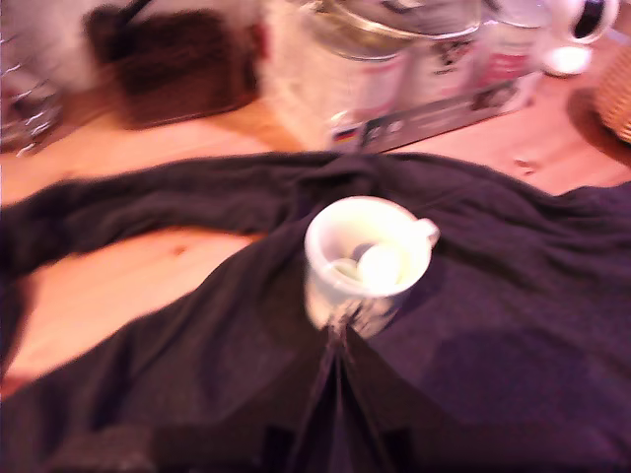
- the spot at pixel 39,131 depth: 43.2 cm.
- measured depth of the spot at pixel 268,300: 35.5 cm.
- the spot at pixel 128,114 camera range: 45.4 cm.
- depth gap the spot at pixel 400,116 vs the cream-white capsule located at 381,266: 16.6 cm.
